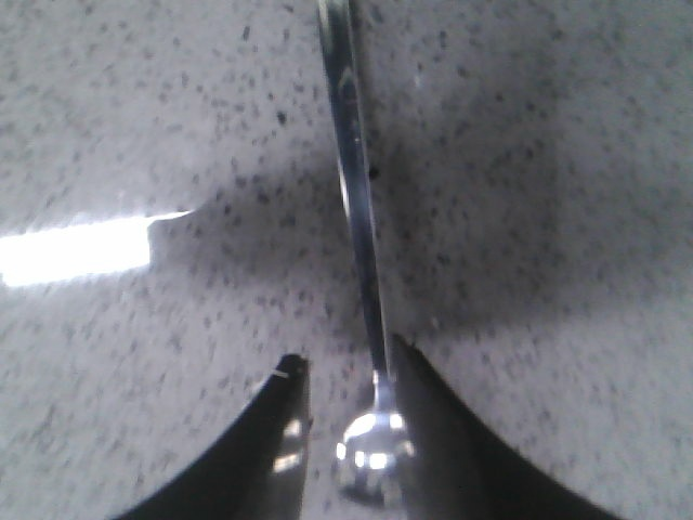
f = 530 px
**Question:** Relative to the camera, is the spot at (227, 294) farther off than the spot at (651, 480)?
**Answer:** no

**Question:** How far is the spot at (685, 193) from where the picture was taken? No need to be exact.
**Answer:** approx. 148 mm

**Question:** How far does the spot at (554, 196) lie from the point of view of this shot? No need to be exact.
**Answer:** approx. 146 mm

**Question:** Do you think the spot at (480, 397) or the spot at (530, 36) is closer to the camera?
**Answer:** the spot at (530, 36)

